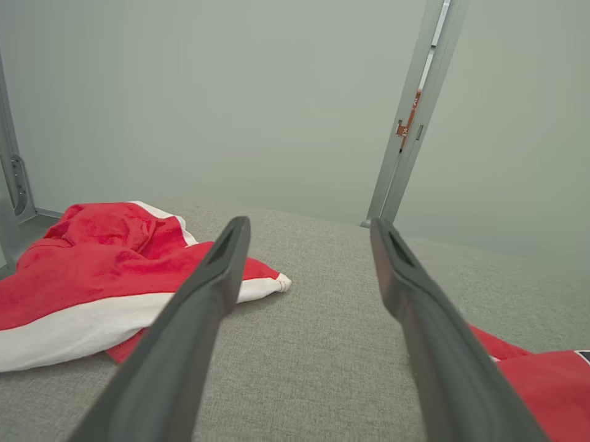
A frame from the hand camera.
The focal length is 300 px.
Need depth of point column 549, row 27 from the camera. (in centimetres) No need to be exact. It's 56 centimetres away.
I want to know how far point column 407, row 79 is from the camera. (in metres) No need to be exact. It's 0.64 metres away.
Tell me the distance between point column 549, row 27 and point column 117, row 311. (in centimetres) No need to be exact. ~86 centimetres
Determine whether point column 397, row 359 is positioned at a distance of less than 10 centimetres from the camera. no
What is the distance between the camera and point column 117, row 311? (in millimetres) The depth is 222 millimetres.
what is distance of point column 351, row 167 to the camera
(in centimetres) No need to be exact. Maybe 74 centimetres.
